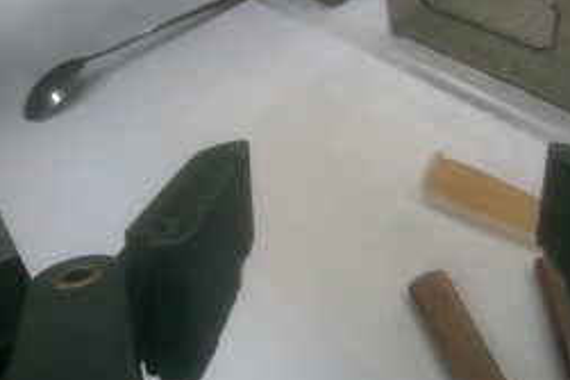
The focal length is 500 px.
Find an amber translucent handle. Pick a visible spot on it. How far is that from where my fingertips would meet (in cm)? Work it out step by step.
Where the fingertips would meet: at (390, 170), depth ≈ 11.2 cm
Amber translucent handle: at (480, 194), depth ≈ 21.4 cm
Forward = object depth − fingertip depth = 21.4 − 11.2 = 10.2 cm
Right of the fingertips ≈ 4.7 cm
Down from the fingertips ≈ 1.6 cm
Total distance = √(forward² + right² + down²) = √(10.2² + 4.7² + 1.6²) = 11.3 cm
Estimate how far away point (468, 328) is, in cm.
17.6
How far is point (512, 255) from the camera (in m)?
0.205
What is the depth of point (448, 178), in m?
0.220
